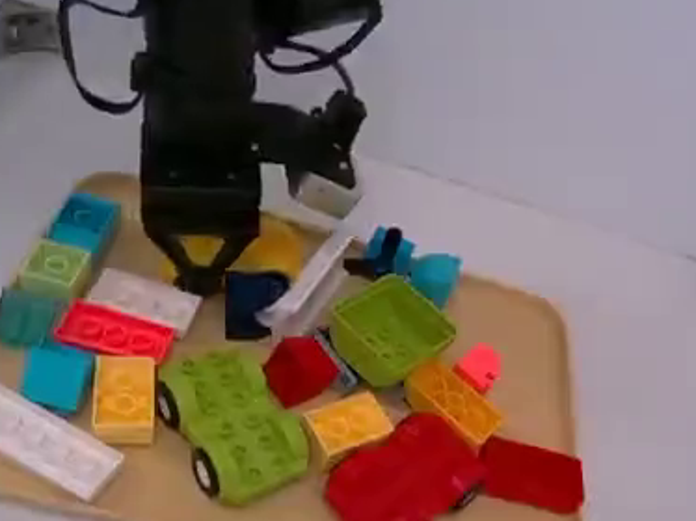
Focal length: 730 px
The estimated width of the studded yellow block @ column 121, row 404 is 3.3 centimetres.
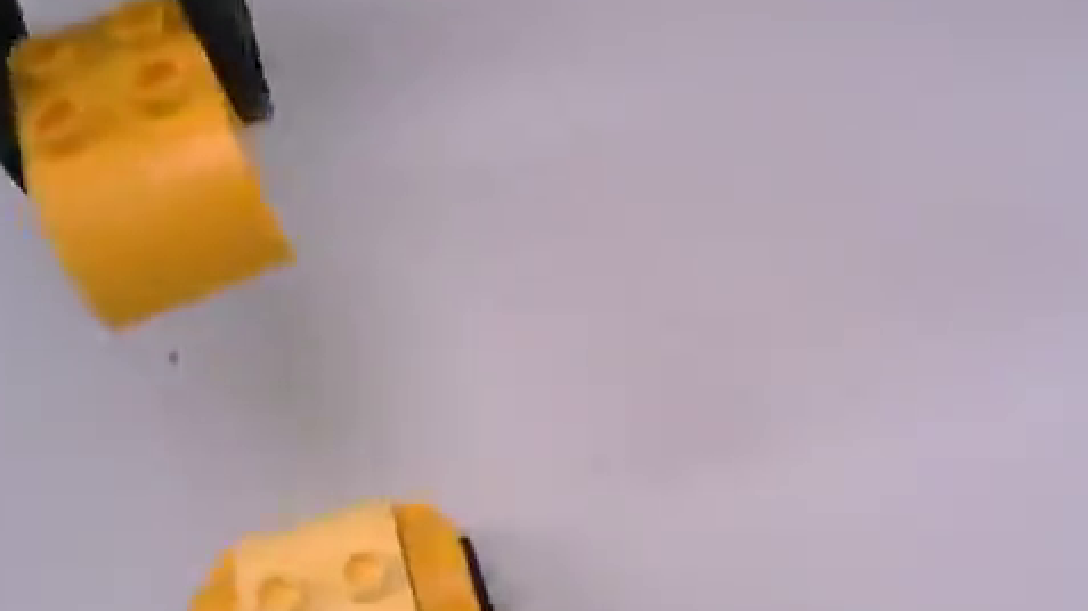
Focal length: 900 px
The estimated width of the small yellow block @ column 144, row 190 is 3.2 centimetres.
